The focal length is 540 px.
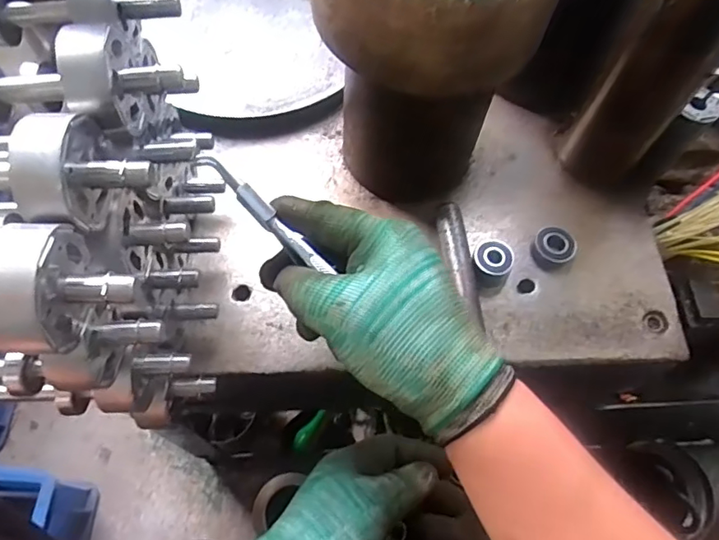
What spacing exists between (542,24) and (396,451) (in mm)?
286

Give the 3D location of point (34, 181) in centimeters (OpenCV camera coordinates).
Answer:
(-13.1, -3.6, 21.8)

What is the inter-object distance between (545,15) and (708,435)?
76.1cm

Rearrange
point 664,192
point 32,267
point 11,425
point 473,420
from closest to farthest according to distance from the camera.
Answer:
1. point 32,267
2. point 473,420
3. point 664,192
4. point 11,425

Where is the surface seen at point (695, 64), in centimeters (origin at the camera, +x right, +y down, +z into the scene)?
(22.6, -13.8, 36.4)

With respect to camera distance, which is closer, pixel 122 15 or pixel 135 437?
pixel 122 15

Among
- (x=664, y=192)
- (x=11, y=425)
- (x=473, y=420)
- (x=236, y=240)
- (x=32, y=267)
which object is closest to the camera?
(x=32, y=267)

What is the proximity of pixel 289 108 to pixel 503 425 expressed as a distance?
33.7cm

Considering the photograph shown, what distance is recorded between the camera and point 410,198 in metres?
0.460

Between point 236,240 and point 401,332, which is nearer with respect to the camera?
point 401,332

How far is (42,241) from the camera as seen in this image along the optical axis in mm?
205

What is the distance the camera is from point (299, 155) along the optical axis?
482mm

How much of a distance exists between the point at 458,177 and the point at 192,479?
0.579 meters

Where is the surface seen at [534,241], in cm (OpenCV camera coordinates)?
(14.5, -2.3, 44.7)

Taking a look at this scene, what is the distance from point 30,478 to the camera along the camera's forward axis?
624 millimetres

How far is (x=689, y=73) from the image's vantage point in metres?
0.372

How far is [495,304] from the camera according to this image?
0.426 meters

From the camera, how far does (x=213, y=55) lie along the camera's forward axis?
49.4cm

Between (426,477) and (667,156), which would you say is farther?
(667,156)

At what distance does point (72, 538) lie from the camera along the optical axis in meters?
0.715

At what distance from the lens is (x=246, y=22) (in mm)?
520

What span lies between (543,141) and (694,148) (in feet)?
0.755

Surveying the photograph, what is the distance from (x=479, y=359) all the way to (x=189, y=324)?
23.0cm
